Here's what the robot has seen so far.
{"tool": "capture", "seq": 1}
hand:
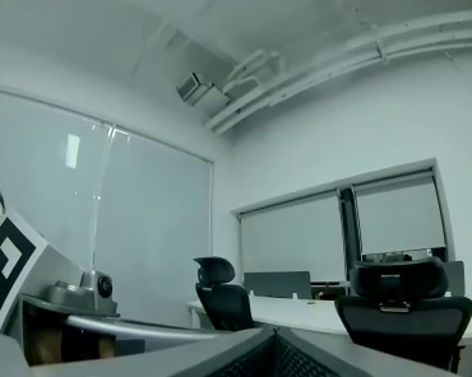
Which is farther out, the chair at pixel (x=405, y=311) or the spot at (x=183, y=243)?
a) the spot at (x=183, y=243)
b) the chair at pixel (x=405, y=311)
a

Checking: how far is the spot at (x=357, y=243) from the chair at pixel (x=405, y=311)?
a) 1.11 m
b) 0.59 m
a

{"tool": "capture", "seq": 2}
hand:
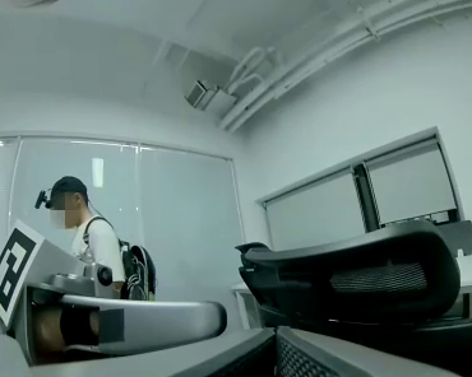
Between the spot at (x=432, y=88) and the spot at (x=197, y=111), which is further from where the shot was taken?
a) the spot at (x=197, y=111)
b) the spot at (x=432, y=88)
a

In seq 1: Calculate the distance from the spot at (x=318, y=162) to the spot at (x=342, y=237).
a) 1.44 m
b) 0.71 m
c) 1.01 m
b

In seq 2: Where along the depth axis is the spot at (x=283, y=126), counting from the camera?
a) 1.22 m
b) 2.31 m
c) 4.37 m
b

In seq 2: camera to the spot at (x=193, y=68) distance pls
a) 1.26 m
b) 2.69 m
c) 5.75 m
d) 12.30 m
b

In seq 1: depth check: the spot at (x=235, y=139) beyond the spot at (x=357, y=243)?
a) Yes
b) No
a

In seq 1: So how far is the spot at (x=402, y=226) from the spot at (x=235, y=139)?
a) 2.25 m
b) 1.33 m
a

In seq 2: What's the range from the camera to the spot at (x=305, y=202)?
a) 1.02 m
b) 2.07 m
b

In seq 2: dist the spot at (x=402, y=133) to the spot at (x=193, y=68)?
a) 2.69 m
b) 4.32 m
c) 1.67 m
a

